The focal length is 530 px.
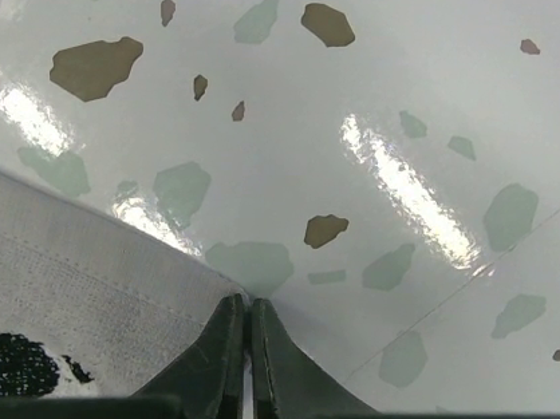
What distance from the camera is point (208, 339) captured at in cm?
10.7

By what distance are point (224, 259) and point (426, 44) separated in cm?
7.6

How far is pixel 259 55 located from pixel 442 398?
112 mm

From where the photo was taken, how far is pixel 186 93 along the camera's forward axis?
13.7cm

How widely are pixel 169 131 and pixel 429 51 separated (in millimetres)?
69

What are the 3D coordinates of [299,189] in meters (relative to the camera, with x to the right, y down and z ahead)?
(0.005, -0.005, 0.143)

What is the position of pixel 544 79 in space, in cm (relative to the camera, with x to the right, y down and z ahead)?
(6.6, -3.2, 13.6)

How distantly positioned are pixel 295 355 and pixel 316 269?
0.050m

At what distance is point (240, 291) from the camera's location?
15.0 cm

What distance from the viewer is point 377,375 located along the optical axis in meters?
0.156

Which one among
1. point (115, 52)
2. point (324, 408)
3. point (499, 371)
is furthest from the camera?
point (499, 371)

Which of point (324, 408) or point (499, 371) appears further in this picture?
point (499, 371)

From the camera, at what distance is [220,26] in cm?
13.3

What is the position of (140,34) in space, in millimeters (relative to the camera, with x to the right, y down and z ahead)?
(-35, -44, 134)

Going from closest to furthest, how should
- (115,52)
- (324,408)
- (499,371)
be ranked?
(324,408)
(115,52)
(499,371)

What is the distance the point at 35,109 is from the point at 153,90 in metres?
0.032

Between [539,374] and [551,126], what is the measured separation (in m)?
0.072

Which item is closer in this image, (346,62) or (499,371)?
(346,62)

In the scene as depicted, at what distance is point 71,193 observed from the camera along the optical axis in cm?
14.3

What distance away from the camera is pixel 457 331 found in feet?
0.500

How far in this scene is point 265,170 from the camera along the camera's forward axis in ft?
0.465

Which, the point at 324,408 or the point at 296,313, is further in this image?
the point at 296,313

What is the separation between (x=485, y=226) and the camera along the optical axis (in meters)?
0.145
